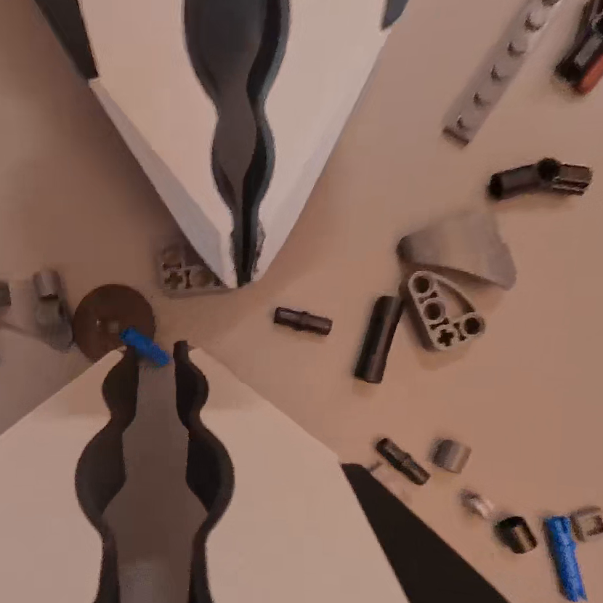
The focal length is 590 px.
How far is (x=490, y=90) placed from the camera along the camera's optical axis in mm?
193

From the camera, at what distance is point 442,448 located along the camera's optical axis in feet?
0.577

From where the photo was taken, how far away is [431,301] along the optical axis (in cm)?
17.7

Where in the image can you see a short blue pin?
(144, 345)

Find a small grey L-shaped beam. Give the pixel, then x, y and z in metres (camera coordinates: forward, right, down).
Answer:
(184, 273), at (0.169, -0.036, -0.006)

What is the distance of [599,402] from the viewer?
0.190 meters

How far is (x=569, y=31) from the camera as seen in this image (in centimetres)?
20.5

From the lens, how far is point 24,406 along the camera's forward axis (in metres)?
0.158

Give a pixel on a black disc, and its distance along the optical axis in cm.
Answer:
(109, 314), 16.4 cm

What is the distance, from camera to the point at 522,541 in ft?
0.566

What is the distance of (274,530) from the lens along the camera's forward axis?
79 millimetres
